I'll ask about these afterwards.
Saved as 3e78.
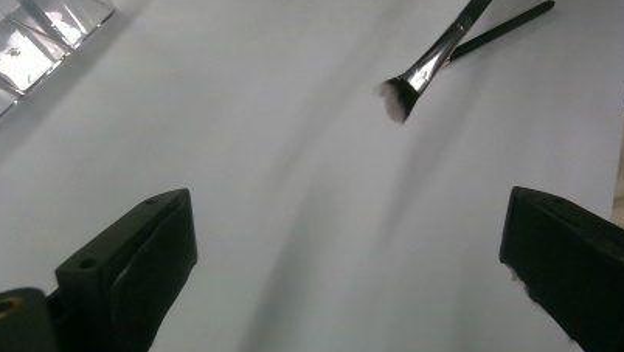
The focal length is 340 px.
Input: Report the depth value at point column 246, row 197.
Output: Relative to the camera, point column 246, row 197 sits at a depth of 18.1 cm.
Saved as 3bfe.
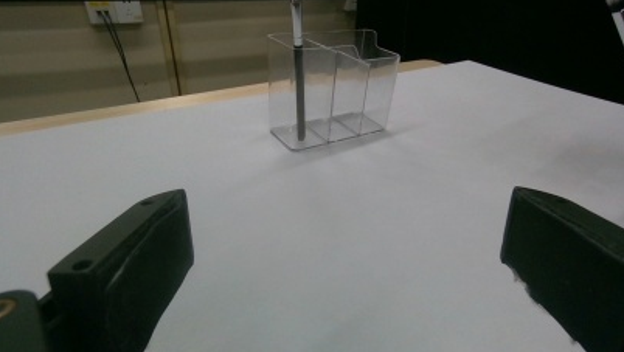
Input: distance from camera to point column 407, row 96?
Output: From the lens, point column 407, row 96 is about 49.3 cm away.
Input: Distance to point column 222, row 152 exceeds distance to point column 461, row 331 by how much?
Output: The distance from the camera to point column 222, row 152 exceeds that to point column 461, row 331 by 14.7 cm.
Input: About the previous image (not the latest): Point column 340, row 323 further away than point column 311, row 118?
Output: no
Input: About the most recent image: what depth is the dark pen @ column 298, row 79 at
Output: From where the picture was taken, the dark pen @ column 298, row 79 is about 29.7 cm away.
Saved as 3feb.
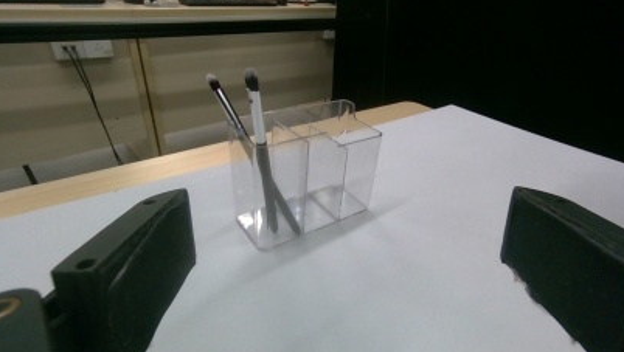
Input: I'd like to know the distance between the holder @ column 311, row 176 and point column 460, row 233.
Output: The distance from the holder @ column 311, row 176 to point column 460, row 233 is 16.3 cm.
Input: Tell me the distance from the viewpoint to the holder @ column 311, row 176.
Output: The holder @ column 311, row 176 sits 27.6 cm from the camera.
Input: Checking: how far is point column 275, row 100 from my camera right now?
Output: The scene depth at point column 275, row 100 is 172.1 cm.
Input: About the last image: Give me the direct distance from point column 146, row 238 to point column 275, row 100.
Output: The straight-line distance between point column 146, row 238 and point column 275, row 100 is 170.6 cm.
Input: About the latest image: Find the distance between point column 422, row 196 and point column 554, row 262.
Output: The segment joining point column 422, row 196 and point column 554, row 262 has a length of 31.1 cm.
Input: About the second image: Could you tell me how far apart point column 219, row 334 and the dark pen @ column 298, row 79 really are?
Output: The actual distance between point column 219, row 334 and the dark pen @ column 298, row 79 is close to 21.1 cm.
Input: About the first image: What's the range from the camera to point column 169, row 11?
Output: Measured from the camera, point column 169, row 11 is 23.2 cm away.
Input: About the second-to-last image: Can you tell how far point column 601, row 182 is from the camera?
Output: As far as I can tell, point column 601, row 182 is 32.4 cm from the camera.
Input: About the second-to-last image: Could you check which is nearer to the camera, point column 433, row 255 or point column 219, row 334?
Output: The nearer to the camera, of point column 433, row 255 and point column 219, row 334, is point column 219, row 334.
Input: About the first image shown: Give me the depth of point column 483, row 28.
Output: The photo places point column 483, row 28 at a depth of 23.8 cm.
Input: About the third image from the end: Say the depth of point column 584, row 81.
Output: Along the camera's viewing axis, point column 584, row 81 is 22.3 cm out.
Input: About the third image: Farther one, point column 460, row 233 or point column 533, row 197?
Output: From the camera's viewpoint, the farther of point column 460, row 233 and point column 533, row 197 is point column 460, row 233.
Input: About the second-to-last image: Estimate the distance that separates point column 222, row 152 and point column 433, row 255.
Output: Straight-line distance, point column 222, row 152 to point column 433, row 255: 21.3 cm.
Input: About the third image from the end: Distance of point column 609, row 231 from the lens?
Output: In camera coordinates, point column 609, row 231 has a depth of 6.8 cm.
